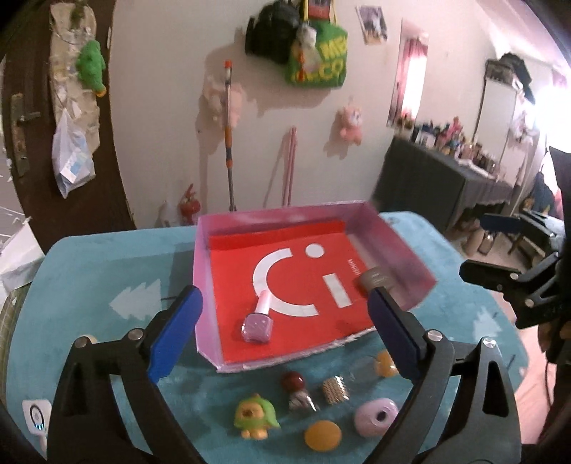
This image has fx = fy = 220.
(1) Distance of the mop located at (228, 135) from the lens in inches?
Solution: 39.2
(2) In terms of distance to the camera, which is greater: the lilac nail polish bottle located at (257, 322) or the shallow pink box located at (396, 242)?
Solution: shallow pink box
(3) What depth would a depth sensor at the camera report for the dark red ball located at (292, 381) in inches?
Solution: 7.5
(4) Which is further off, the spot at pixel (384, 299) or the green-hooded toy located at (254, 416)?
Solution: green-hooded toy located at (254, 416)
